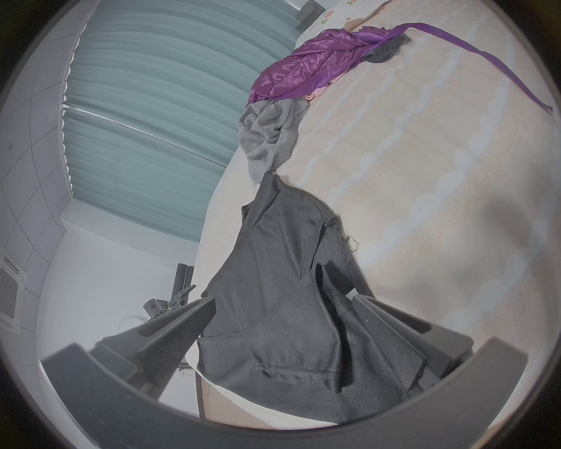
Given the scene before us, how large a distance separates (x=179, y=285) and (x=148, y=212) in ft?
4.044

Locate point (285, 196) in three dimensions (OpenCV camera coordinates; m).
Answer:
(0.008, -0.042, 0.223)

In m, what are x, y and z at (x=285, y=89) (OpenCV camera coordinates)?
(0.013, -0.317, 0.282)

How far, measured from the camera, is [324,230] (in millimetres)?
157

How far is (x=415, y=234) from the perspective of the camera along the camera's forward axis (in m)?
0.088

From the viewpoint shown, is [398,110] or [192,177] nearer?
[398,110]

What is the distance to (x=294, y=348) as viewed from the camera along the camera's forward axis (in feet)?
0.437

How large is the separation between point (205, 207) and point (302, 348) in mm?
2276

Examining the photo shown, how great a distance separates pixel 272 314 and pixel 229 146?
169.6cm

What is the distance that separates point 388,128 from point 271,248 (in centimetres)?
21.7

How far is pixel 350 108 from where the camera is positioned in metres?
0.183

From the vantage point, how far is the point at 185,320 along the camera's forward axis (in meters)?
0.058

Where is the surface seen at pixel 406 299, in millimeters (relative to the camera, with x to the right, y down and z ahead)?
(88, 52, 79)

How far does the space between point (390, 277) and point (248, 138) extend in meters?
0.345

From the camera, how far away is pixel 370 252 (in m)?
0.114

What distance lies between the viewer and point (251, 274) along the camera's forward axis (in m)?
0.256

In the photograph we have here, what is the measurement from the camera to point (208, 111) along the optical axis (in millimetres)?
1164

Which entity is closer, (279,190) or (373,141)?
(373,141)

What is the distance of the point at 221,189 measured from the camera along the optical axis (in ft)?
3.293

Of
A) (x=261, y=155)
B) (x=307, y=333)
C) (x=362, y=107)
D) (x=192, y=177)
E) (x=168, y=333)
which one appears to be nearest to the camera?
(x=168, y=333)

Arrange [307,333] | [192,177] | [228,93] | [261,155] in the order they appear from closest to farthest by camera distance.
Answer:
[307,333]
[261,155]
[228,93]
[192,177]

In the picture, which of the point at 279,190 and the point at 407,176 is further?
the point at 279,190

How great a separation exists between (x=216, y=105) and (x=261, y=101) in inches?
51.87
